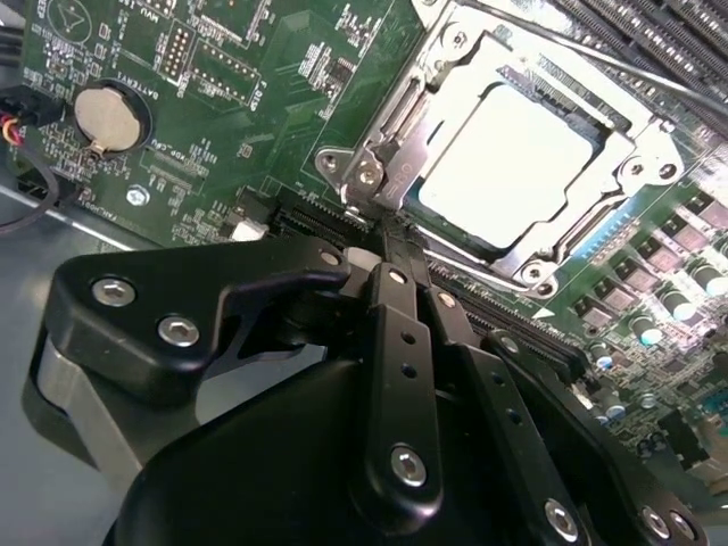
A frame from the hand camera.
Depth reading at the cpu cover at (393, 126)?
0.135 m
Depth reading at the surface at (496, 395)?
0.087 m
Depth reading at the surface at (546, 413)?
0.100 m
Depth reading at the surface at (83, 289)?
0.070 m
Depth reading at the surface at (635, 190)?
0.143 m
Depth reading at the surface at (197, 309)?
0.077 m
distance from camera to the surface at (222, 490)?
0.056 m
